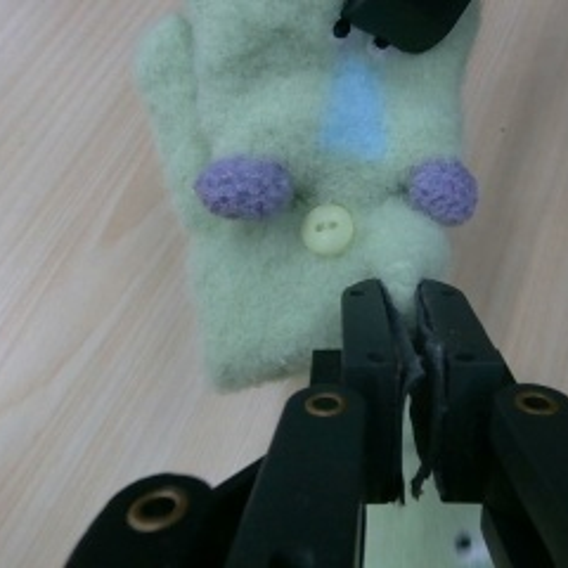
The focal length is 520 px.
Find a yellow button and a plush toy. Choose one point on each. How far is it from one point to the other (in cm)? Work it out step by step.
Yellow button: at (327, 228), depth ~ 9.6 cm
Plush toy: at (306, 117), depth ~ 11.1 cm
Gap across the image ~ 2.6 cm
Depth gap = 11.1 - 9.6 = 1.5 cm
Straight-line distance = sqrt(gap across the image**2 + depth gap**2) = sqrt(2.6**2 + 1.5**2) = 3.0 cm
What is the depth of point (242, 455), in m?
0.159
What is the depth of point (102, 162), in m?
0.212
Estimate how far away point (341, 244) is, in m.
0.097
